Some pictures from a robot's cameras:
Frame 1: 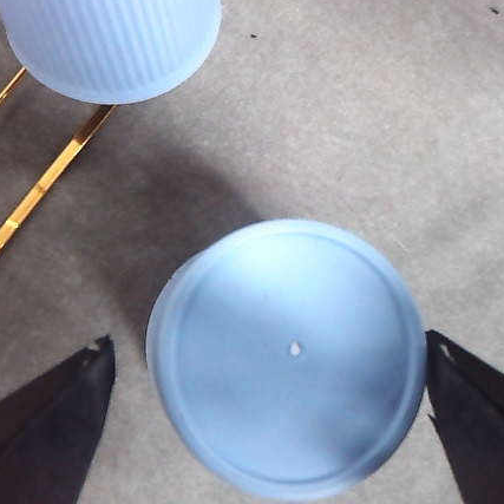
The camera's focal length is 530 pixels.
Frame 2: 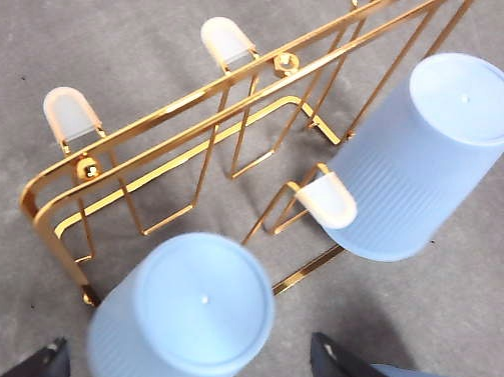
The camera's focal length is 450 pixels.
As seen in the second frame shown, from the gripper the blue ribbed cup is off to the right.
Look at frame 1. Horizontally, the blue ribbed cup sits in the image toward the left.
